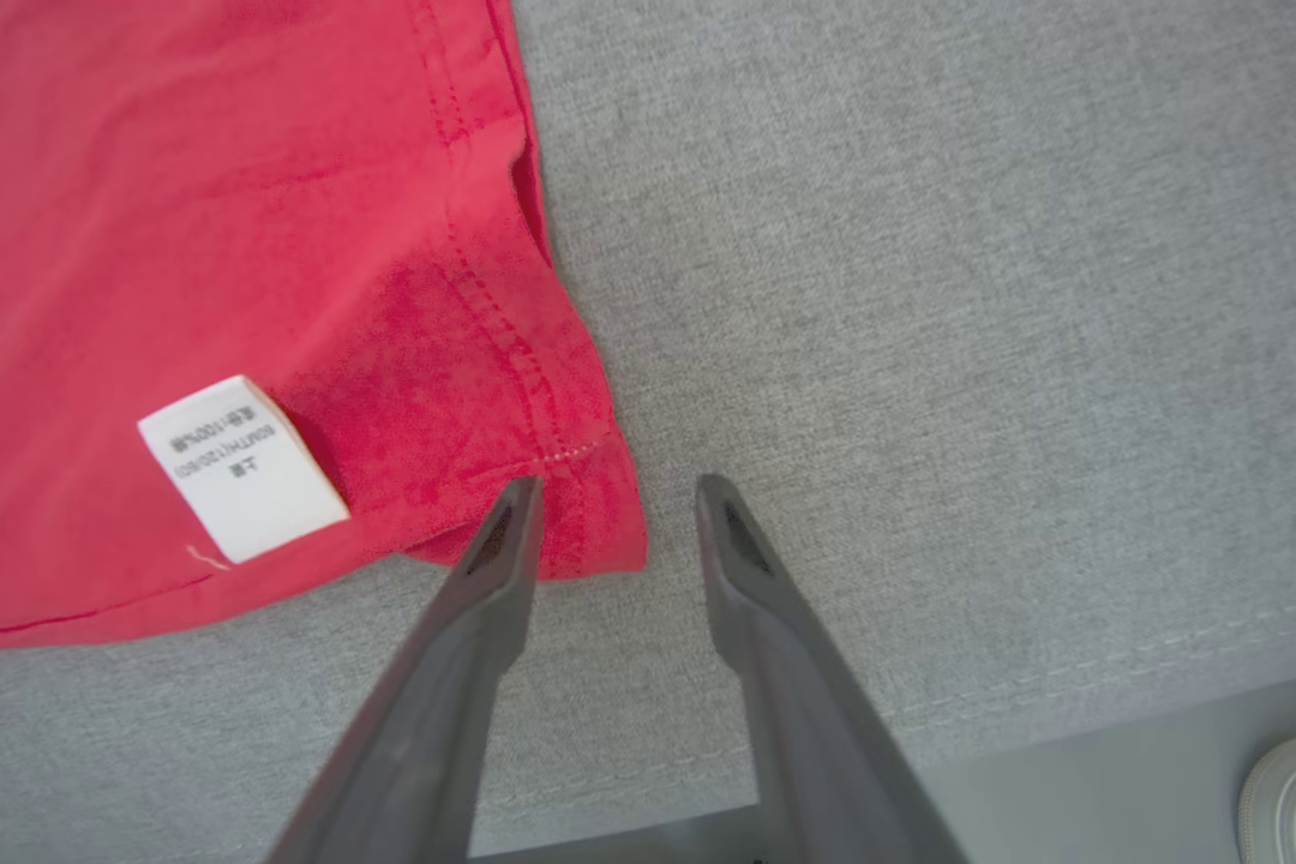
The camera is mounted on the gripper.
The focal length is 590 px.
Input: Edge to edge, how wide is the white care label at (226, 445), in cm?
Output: 2.4cm
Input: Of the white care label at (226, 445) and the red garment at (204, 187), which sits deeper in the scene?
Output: the red garment
